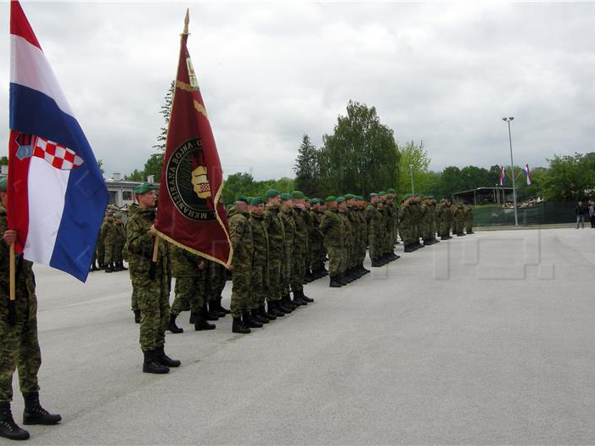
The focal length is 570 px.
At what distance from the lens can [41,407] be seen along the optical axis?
471 centimetres

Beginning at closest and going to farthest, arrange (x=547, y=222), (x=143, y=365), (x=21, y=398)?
(x=21, y=398)
(x=143, y=365)
(x=547, y=222)

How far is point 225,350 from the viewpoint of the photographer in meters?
7.03

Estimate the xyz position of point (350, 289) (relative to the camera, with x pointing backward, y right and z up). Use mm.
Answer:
(-12086, 1126, -1404)

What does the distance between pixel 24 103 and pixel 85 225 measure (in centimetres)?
112

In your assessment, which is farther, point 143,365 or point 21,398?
point 143,365

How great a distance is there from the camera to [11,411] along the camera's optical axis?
185 inches

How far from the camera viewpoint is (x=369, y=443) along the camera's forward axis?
4.03 m

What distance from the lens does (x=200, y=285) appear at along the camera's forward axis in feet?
28.0

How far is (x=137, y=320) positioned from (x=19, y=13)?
5444 mm

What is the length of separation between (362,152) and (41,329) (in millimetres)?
63413

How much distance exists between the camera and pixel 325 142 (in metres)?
72.0

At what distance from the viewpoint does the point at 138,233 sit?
20.3 feet

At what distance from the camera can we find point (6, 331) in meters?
4.47

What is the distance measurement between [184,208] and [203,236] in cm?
39

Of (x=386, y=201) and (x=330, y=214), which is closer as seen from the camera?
(x=330, y=214)

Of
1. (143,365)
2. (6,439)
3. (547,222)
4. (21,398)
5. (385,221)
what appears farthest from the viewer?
(547,222)

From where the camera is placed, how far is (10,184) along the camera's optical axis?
4434 mm

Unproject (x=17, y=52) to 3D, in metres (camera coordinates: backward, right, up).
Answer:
(-4.61, -2.29, 1.40)

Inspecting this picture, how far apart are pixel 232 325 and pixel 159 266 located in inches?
111

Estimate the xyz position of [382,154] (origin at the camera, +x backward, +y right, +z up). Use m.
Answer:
(-69.90, 10.32, 8.32)

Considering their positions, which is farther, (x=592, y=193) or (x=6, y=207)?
(x=592, y=193)

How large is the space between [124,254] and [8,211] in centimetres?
188
